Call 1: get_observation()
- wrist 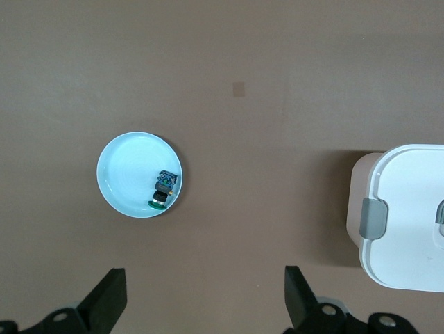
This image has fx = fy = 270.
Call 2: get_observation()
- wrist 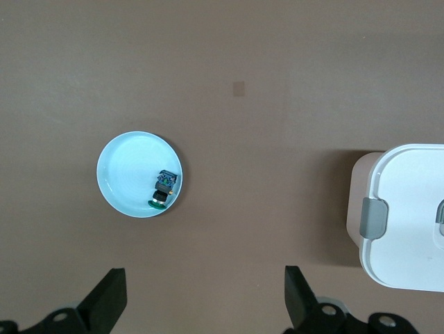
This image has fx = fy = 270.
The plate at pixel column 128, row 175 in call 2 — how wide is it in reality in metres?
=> 0.186
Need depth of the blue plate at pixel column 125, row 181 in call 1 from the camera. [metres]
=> 0.590
